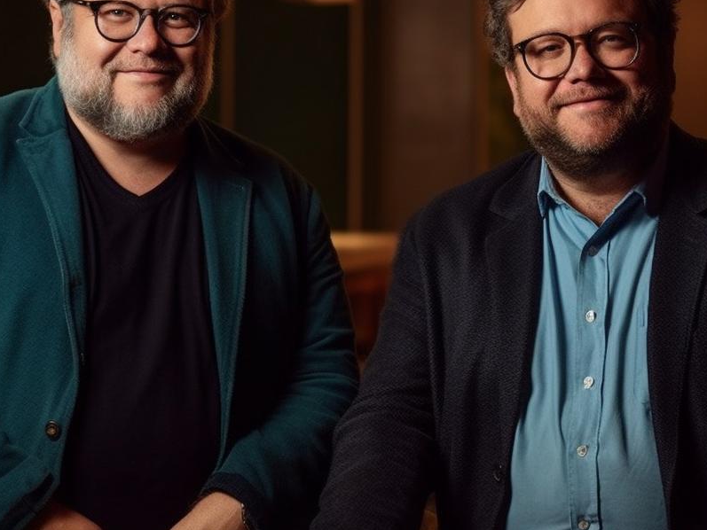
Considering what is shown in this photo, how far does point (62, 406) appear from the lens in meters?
1.82

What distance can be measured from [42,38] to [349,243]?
213 centimetres

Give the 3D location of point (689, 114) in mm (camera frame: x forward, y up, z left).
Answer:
(6180, 729, -1630)

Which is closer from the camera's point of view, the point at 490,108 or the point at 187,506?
the point at 187,506

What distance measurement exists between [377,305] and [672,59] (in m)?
3.68

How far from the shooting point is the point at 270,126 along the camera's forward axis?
723 cm

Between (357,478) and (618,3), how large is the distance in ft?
2.58

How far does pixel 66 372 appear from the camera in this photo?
5.99ft

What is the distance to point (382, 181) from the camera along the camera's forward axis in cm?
778

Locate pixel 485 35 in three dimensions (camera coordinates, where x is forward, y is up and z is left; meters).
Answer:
(2.07, 0.37, -0.21)

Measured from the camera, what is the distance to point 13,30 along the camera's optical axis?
6.78m

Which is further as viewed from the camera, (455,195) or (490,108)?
(490,108)

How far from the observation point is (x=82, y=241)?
1875 millimetres

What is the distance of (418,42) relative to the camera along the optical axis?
7.60 meters

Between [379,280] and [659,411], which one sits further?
[379,280]

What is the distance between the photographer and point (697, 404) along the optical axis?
1.75 meters

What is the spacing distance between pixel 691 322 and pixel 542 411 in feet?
0.80

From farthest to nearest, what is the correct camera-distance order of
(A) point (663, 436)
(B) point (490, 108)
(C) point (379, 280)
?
1. (B) point (490, 108)
2. (C) point (379, 280)
3. (A) point (663, 436)

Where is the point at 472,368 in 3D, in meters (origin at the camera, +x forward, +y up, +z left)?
(1.87, -0.15, -0.17)

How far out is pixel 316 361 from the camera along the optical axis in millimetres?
2052

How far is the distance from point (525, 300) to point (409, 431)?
0.84ft

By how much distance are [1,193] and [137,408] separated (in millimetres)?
375

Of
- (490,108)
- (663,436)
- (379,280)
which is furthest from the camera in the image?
(490,108)
